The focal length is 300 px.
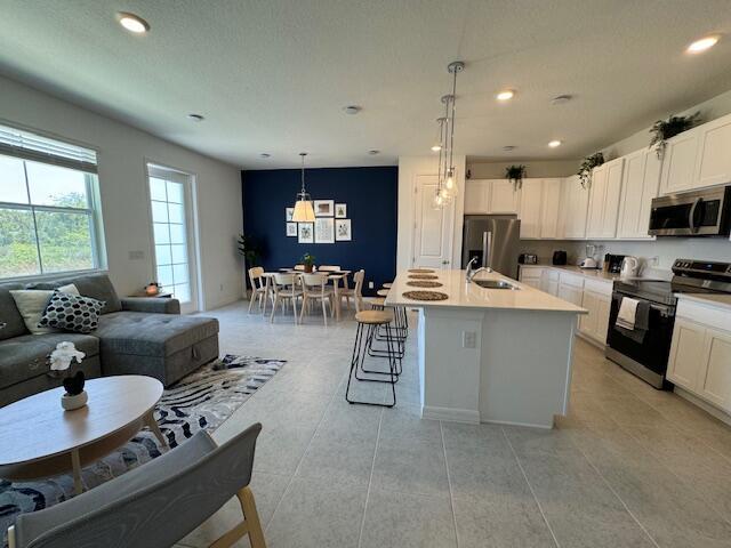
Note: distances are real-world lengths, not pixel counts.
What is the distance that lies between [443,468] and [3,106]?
4.50 m

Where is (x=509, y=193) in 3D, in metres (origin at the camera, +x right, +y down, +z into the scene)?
(2.41, -1.34, 4.98)

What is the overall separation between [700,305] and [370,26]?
3.11m

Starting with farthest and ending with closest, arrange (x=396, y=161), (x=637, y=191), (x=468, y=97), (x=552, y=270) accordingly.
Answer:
1. (x=396, y=161)
2. (x=552, y=270)
3. (x=637, y=191)
4. (x=468, y=97)

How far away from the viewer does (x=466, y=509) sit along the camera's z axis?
4.75 ft

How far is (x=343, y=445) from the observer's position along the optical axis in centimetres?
189

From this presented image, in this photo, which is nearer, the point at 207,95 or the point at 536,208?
the point at 207,95

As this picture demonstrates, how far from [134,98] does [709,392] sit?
18.2 ft

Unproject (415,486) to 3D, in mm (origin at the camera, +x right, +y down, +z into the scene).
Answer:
(263, 1127, 1580)

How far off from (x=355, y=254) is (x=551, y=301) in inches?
169

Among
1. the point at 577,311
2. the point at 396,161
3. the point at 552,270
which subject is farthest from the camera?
the point at 396,161

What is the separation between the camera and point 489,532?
1.34m

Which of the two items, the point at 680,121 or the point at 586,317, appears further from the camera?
the point at 586,317

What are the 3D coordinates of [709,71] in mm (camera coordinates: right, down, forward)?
(2743, -1615, 2379)

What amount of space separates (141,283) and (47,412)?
291 cm

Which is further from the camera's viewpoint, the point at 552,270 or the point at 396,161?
the point at 396,161

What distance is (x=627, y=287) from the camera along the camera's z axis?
2.95 metres

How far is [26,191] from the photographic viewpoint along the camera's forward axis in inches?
112

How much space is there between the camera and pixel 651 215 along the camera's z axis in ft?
10.4

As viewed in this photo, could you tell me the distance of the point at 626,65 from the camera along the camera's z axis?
7.54ft

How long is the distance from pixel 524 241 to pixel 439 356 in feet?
13.3

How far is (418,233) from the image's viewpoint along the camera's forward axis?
17.0 feet

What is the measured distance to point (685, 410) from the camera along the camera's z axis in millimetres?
2309
